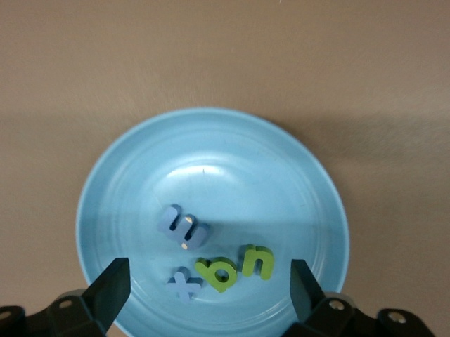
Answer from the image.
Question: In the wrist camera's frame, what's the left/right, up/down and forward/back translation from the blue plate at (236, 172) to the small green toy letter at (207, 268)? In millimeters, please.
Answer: Left by 23 mm, then down by 76 mm, then forward by 7 mm

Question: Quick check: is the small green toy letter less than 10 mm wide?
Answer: No

